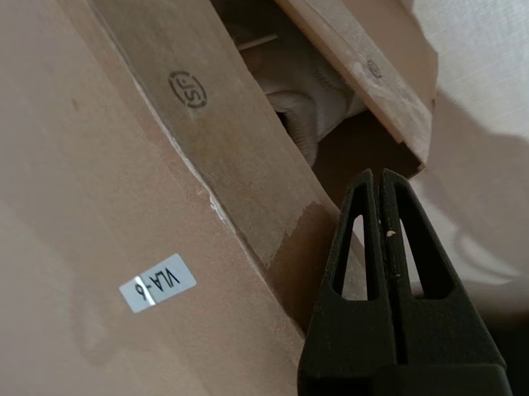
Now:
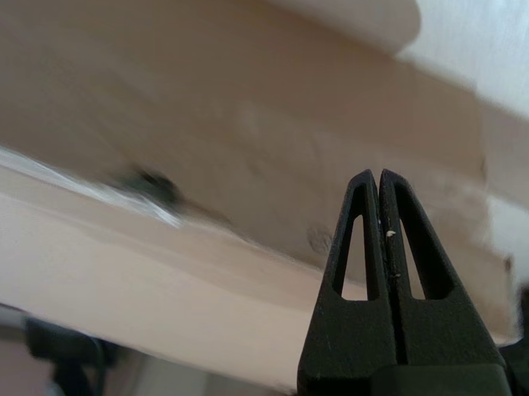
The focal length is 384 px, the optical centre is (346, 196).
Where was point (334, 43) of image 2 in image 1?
out of view
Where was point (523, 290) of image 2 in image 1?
hidden
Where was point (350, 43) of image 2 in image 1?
out of view
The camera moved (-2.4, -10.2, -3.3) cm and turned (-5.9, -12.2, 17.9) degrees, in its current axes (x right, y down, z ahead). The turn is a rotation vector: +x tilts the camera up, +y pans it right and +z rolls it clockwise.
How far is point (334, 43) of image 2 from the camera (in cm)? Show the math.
Same point in image 1: out of view, so can't triangulate
Depth by eye ≈ 23.3 cm
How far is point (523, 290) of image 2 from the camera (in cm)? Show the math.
Same point in image 1: hidden, so can't triangulate
Depth by eye ≈ 51.9 cm
